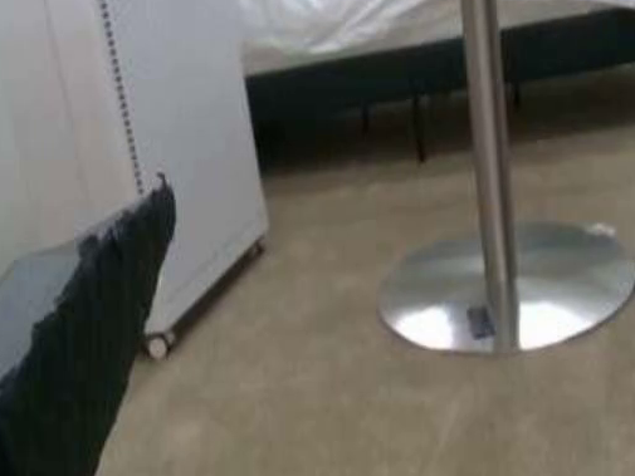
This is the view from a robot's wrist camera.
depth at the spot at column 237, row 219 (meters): 1.63
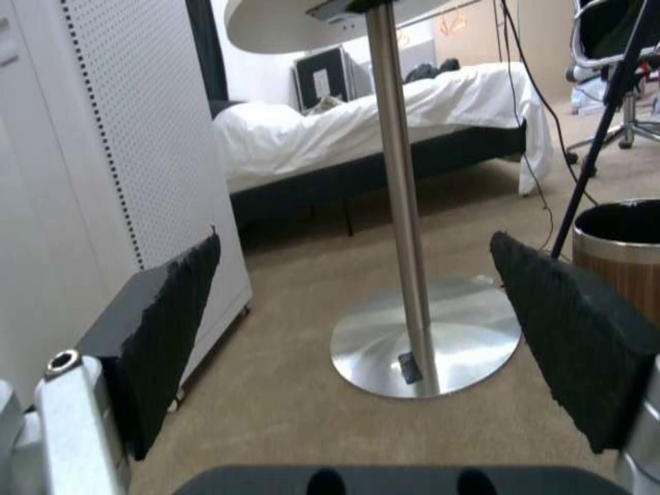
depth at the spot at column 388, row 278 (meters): 1.24
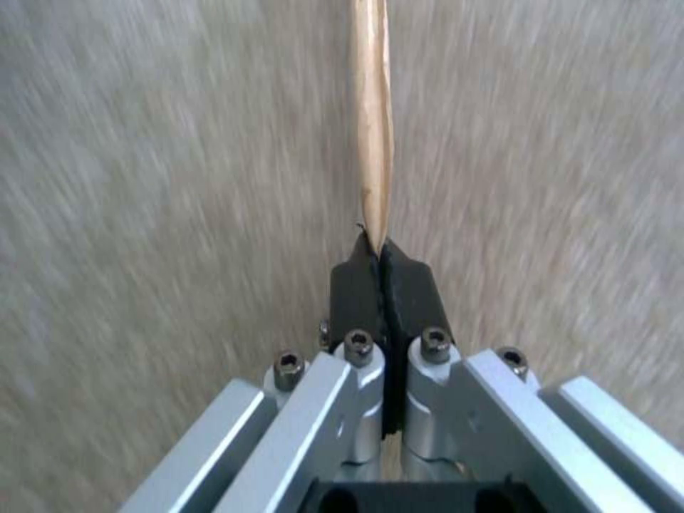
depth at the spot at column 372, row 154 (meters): 0.13
